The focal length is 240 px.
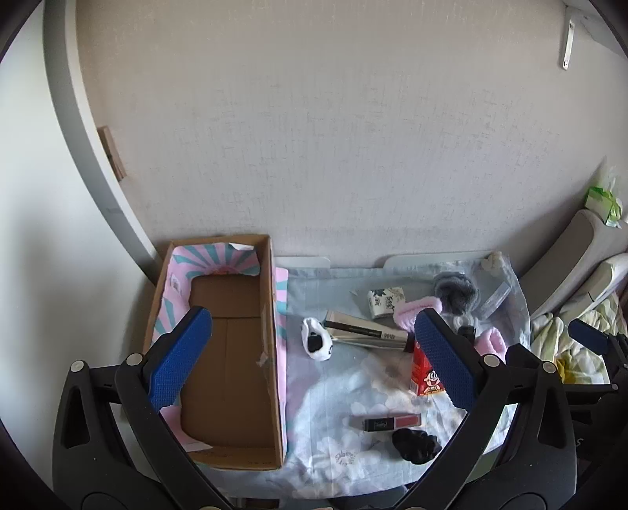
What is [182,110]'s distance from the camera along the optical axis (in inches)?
7.70

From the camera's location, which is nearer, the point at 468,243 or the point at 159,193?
the point at 159,193

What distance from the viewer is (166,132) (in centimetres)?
21.1

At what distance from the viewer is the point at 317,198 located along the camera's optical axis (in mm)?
290

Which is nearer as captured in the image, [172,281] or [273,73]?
[273,73]

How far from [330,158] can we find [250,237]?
6.29 inches

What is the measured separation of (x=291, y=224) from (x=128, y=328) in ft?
1.01

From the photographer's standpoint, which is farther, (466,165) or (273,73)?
(466,165)

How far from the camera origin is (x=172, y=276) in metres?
0.33

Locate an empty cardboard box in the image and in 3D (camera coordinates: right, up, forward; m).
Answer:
(230, 353), at (-0.126, -0.162, 0.328)

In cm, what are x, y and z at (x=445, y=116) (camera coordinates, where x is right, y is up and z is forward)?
(14.1, 13.9, 20.2)

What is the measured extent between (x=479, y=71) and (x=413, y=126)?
10.8 cm

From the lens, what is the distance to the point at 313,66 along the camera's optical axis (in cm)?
17.5

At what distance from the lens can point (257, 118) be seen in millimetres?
213

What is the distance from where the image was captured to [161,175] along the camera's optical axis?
24.8 cm

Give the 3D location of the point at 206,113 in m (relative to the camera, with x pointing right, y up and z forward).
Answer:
(-0.109, 0.137, 0.203)

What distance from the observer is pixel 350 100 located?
20.1 cm

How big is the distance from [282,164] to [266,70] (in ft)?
0.35
